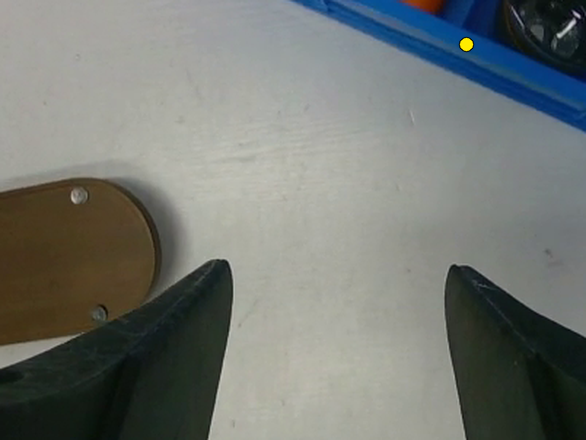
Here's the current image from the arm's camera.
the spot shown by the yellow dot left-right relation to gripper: right
